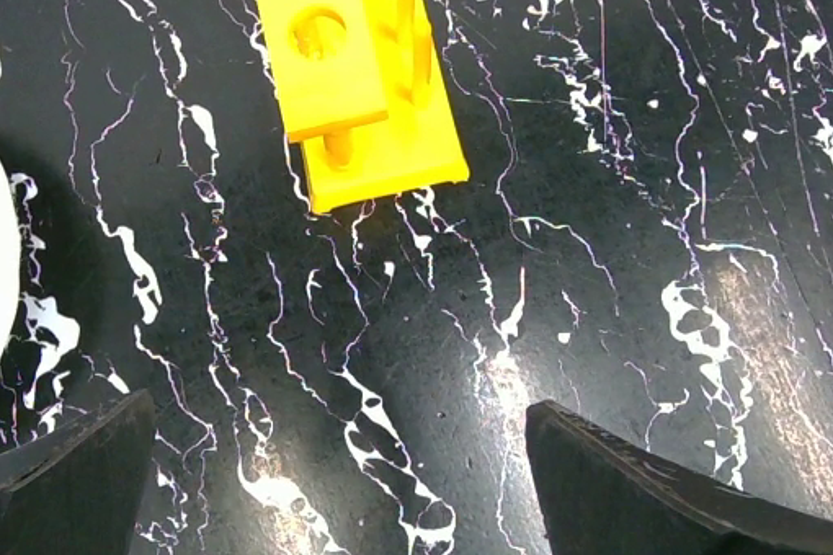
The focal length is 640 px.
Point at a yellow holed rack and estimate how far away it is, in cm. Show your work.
Position in the image: (361, 95)
Edges: (273, 75), (431, 37)
Apparent span = sqrt((431 - 273)**2 + (75 - 37)**2) = 163 px
True span ~ 6.4 cm
Depth = focal length * true span / apparent span = 640 * 6.4 / 163 = 25.1 cm
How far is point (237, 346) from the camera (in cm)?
31.5
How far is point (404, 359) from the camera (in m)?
0.310
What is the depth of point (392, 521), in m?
0.303
